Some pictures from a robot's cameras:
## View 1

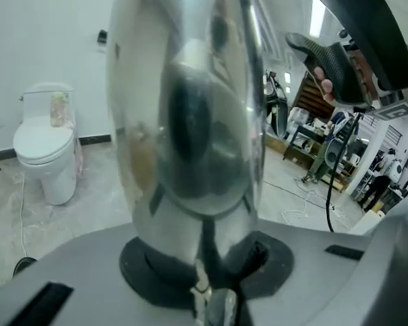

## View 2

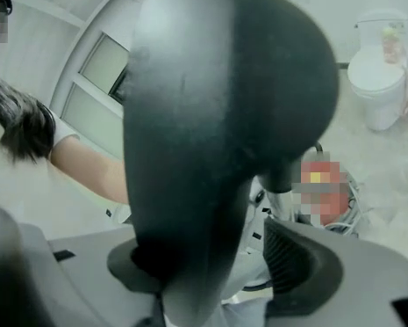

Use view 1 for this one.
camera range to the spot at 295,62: 2.7 m
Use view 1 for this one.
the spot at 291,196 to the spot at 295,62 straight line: 3.9 m
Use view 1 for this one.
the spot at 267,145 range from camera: 3.2 m
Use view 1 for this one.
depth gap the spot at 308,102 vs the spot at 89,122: 2.3 m
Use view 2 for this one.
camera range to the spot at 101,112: 2.0 m
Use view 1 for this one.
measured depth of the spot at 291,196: 1.5 m
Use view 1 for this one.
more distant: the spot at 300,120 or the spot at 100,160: the spot at 300,120
